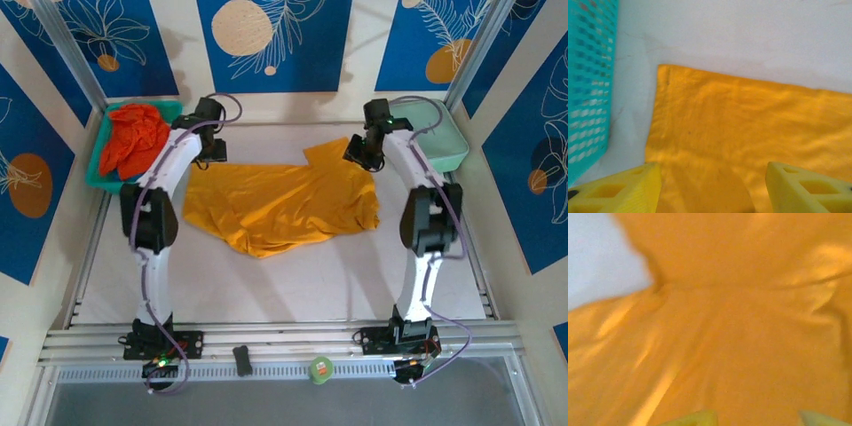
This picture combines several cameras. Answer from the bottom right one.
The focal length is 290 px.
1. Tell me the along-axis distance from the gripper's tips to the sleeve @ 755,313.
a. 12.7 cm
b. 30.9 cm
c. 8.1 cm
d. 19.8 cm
a.
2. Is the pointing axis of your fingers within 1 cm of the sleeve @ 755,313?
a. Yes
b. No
b.
